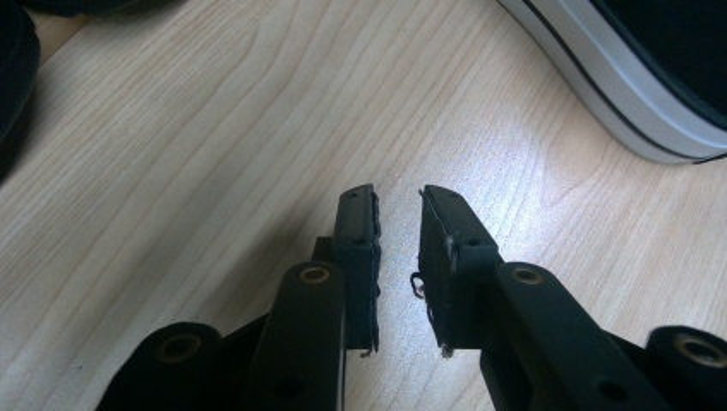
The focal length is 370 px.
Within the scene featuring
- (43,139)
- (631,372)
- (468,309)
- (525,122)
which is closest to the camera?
(631,372)

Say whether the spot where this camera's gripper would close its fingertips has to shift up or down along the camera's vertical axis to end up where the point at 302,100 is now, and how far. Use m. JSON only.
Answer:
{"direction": "up", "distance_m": 0.047}

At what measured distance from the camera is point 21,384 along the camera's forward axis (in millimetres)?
112

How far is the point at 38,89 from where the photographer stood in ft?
0.415

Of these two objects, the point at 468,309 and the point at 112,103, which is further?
the point at 112,103

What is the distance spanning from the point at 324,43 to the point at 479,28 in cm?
6.5

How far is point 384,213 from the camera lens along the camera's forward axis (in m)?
0.136

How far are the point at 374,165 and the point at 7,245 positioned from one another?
0.123 metres

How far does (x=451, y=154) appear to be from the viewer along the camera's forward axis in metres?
0.144

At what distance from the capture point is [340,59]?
14.4 centimetres

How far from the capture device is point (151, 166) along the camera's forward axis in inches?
5.03

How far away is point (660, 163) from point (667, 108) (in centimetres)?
3.4

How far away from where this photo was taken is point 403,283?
13.3 centimetres

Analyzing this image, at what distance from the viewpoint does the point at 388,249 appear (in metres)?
0.134

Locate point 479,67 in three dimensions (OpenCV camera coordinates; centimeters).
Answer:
(4.7, -5.7, 15.1)

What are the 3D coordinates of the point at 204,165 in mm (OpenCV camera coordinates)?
(-56, -14, 130)

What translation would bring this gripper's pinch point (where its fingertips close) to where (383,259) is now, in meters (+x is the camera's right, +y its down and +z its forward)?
(-0.003, 0.012, 0.020)

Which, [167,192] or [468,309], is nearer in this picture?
[468,309]

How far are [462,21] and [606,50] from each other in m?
0.055

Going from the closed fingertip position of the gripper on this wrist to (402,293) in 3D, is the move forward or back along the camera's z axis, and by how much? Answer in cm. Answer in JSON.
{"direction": "forward", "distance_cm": 1.9}

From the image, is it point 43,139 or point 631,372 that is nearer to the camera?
point 631,372

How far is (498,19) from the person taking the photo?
6.16 inches

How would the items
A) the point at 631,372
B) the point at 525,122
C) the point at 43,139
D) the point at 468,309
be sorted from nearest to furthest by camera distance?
1. the point at 631,372
2. the point at 468,309
3. the point at 43,139
4. the point at 525,122

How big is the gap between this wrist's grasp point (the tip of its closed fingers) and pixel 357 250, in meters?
0.039

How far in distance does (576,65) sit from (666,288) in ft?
0.314

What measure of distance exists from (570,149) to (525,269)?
101 millimetres

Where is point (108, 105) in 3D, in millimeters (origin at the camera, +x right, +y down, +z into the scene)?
(-89, -35, 129)
